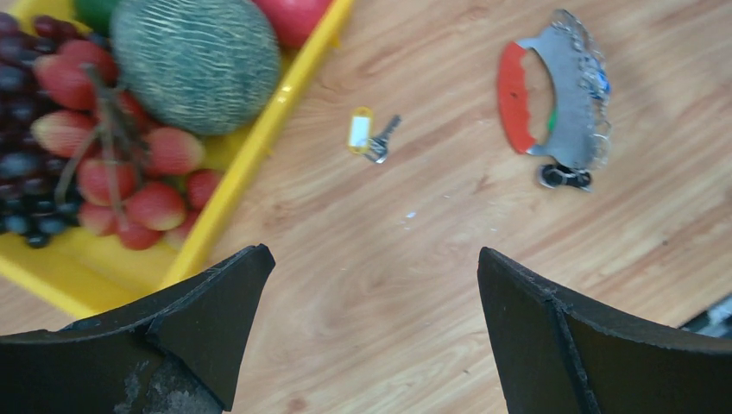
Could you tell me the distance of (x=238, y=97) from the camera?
0.280m

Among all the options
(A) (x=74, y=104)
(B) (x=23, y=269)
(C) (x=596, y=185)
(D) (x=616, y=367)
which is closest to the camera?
(D) (x=616, y=367)

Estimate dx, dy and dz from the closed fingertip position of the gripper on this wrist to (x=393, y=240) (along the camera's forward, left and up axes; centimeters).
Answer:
(20.0, -2.0, -1.0)

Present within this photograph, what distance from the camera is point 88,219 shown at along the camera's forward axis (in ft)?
1.020

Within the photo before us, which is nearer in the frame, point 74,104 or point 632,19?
point 74,104

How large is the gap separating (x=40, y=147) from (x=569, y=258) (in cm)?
45.0

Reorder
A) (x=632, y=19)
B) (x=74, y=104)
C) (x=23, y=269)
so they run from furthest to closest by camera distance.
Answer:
(x=632, y=19)
(x=23, y=269)
(x=74, y=104)

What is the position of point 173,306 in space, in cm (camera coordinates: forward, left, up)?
(8.6, 4.6, -2.2)

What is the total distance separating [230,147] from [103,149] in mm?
102

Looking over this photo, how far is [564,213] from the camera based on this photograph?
35.4 centimetres

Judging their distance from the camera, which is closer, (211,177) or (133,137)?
(133,137)

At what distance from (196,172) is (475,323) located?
0.921 ft

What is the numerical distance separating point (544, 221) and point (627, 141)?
0.120 meters

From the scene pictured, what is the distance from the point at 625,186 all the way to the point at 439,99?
199 millimetres

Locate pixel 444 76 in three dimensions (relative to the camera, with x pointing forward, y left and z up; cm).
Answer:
(37.4, -7.2, 13.5)

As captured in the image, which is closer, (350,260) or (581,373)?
(581,373)

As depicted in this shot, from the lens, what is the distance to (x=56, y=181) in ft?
0.962

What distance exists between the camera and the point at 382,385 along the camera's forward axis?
0.330m

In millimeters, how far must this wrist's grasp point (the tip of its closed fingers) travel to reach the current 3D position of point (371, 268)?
199

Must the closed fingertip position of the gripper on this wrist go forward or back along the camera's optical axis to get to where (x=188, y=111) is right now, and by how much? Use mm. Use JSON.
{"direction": "forward", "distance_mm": 124}

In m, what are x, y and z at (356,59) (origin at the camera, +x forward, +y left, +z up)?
(0.376, 0.017, 0.152)

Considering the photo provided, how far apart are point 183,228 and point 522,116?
0.328 m

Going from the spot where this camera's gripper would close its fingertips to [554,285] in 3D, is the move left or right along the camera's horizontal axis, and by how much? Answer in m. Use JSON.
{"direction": "right", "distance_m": 0.053}

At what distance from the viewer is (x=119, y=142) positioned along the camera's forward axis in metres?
0.272

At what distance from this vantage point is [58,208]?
31.0 centimetres

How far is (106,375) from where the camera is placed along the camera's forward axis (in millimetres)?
61

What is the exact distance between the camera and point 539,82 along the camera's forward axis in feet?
1.227
